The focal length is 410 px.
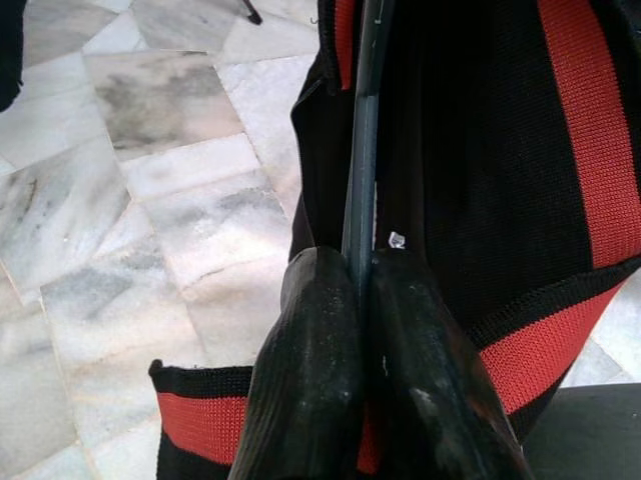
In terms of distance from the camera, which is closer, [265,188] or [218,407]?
[218,407]

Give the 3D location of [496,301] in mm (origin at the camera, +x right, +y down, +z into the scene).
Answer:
(42, 15, 98)

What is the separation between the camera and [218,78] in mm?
1096

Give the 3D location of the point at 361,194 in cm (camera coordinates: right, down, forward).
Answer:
(0.9, -1.0, 9.3)

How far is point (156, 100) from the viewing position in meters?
1.063

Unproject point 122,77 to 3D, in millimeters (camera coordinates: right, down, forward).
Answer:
(-546, -439, 1089)

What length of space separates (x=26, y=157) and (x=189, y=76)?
1.497 feet

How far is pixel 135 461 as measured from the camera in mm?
755

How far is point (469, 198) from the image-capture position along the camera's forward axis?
0.099 metres

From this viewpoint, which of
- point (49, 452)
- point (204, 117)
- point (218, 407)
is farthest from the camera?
point (204, 117)

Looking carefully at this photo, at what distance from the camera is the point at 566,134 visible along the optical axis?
3.59 inches

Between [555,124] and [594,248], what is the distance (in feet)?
0.097

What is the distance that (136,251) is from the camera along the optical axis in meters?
0.910

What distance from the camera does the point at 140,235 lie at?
36.38 inches

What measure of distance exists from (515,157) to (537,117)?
10mm

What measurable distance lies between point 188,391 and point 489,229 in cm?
8.1

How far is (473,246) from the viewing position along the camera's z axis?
10.3 centimetres

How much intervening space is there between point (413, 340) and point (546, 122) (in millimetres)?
66

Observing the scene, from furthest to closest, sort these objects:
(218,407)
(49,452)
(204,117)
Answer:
(204,117) > (49,452) > (218,407)

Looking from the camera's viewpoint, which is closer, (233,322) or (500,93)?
(500,93)

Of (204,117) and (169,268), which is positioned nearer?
(169,268)

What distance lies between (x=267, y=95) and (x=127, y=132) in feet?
1.223

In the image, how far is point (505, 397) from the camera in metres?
0.087
